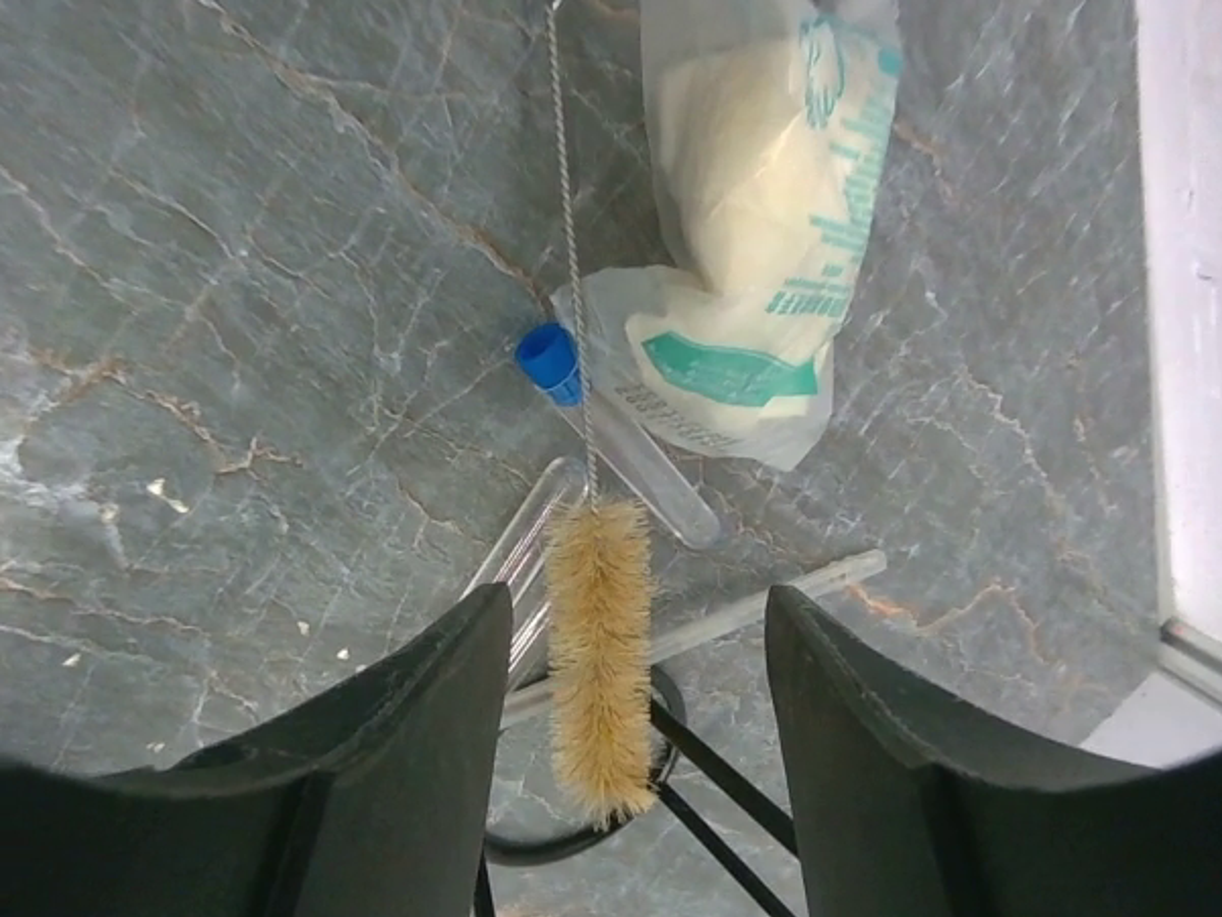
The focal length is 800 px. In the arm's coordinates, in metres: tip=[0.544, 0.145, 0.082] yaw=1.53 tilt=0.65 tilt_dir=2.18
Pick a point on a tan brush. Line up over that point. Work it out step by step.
Tan brush: at (598, 547)
Spot straight below the gripper: (505, 472)
Offset right in the image ≈ 0.011 m
Offset up in the image ≈ -0.012 m
Image right, in the arm's axes = (cos(yaw), sin(yaw)) = (cos(1.53), sin(1.53)) = (0.041, 0.999)
Image up, in the arm's axes = (-sin(yaw), cos(yaw)) = (-0.999, 0.041)
Move = offset right × image right + offset up × image up = 0.011 × (0.041, 0.999) + (-0.012) × (-0.999, 0.041) = (0.012, 0.010) m
New position = tip + move = (0.544, 0.145) + (0.012, 0.010) = (0.556, 0.155) m
Distance to move = √(0.012² + 0.010²) = 0.016 m
Lined up already (within 0.02 m)? 0.016 < 0.02, so yes
